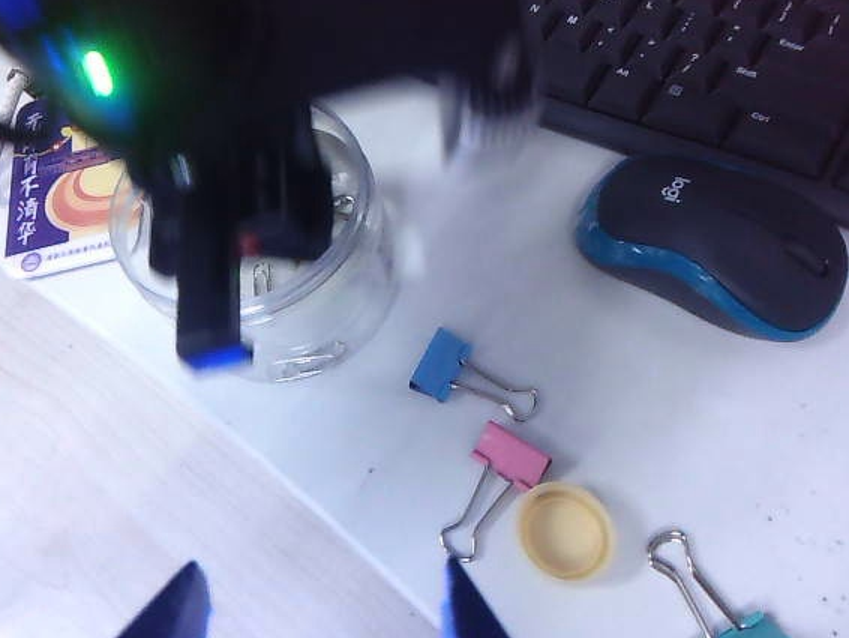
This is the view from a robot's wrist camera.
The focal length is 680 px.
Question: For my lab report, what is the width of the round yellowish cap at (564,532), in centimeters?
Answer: 3.0

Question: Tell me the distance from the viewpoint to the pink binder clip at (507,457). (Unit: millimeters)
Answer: 247

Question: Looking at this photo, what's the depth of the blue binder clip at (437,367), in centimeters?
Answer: 26.7

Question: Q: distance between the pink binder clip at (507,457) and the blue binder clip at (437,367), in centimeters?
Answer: 4.4

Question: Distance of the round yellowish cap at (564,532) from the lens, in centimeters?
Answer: 23.6

